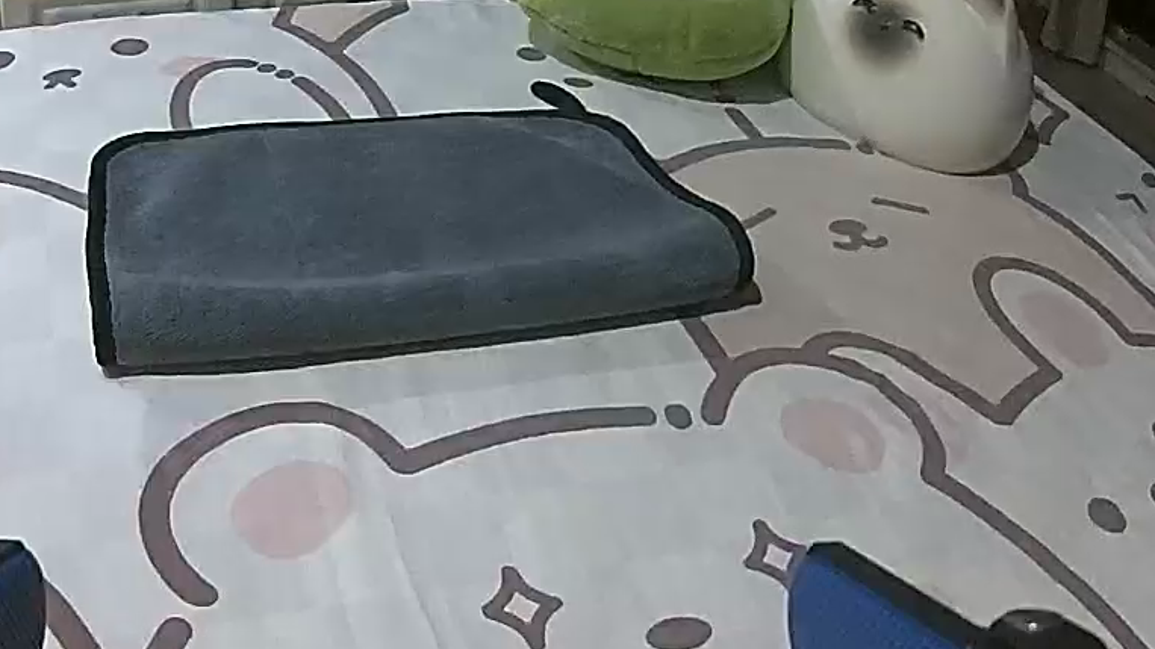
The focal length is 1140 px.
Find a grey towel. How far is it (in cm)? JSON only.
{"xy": [314, 239], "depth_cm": 52.7}
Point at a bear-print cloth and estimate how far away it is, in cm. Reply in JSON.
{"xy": [432, 601], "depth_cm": 38.2}
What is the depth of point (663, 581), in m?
0.396
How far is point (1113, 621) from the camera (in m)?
0.378
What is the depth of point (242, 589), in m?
0.382
